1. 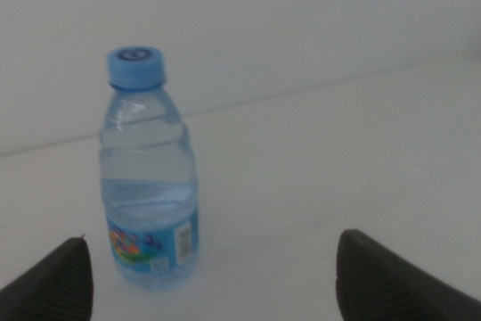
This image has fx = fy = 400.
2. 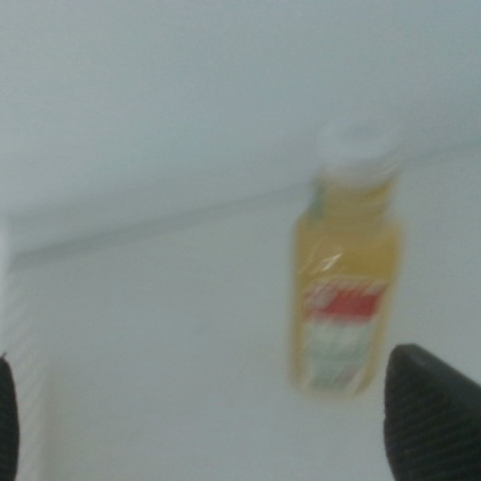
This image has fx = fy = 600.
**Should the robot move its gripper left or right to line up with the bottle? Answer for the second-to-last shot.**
left

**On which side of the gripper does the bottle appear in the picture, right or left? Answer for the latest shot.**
right

